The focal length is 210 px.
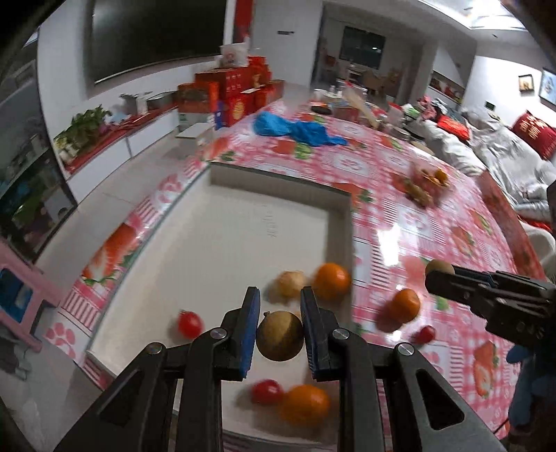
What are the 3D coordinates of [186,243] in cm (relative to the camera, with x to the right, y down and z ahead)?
(-11.0, 0.6, 23.5)

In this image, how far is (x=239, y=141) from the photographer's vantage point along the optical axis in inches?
15.86

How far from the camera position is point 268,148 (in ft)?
1.37

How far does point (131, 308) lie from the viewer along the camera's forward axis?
17.1 cm

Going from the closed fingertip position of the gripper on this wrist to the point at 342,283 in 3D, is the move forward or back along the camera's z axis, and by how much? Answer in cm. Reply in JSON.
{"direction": "forward", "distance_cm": 6.2}

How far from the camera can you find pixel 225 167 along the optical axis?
0.29m

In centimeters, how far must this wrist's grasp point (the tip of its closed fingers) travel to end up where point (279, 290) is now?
6.9

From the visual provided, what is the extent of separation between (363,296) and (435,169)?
15.53 inches

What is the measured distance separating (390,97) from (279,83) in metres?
3.42

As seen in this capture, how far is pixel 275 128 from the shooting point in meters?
0.46

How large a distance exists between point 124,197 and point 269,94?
6.491ft

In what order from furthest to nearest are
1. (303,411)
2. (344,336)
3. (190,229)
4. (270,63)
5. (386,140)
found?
(270,63)
(386,140)
(190,229)
(303,411)
(344,336)

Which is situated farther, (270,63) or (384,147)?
(270,63)

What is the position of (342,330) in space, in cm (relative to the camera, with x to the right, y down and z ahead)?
(2.5, 3.7, 7.8)

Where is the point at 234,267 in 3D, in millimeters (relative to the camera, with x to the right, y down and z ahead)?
(-48, 31, 223)

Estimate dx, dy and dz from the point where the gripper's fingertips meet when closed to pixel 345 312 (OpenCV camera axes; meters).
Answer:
(0.060, 0.033, 0.049)

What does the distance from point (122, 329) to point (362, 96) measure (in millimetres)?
1478

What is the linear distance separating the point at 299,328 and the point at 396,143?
687mm

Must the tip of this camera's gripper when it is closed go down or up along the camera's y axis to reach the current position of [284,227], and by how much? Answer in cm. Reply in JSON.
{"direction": "up", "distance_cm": 4.8}

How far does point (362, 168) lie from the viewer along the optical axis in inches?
16.12

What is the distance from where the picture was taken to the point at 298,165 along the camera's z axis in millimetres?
381

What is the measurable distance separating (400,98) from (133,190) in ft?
18.18

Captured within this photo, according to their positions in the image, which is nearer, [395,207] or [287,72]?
[395,207]

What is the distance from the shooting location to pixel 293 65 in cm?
333.0

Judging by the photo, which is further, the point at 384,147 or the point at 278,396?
the point at 384,147

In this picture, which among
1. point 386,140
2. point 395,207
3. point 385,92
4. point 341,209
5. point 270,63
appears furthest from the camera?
point 385,92

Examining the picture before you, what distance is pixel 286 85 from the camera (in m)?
3.61
